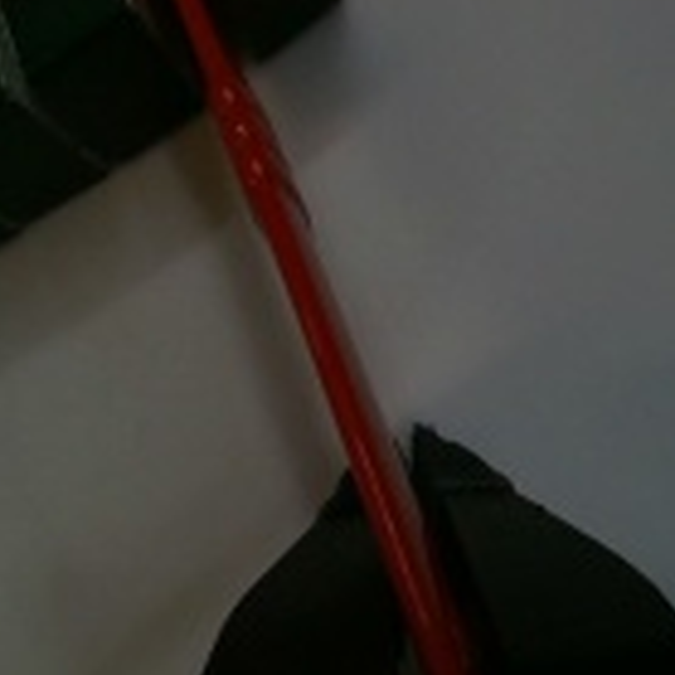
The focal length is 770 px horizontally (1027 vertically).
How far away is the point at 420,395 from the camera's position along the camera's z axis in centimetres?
14.2

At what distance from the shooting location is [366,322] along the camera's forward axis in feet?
0.478

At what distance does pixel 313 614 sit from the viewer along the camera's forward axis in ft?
0.276

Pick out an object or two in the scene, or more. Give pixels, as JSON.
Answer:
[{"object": "thin red strip", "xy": [269, 211]}]

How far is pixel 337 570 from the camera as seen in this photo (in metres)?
0.093

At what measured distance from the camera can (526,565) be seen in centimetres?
9.0

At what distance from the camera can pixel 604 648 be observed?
0.074m
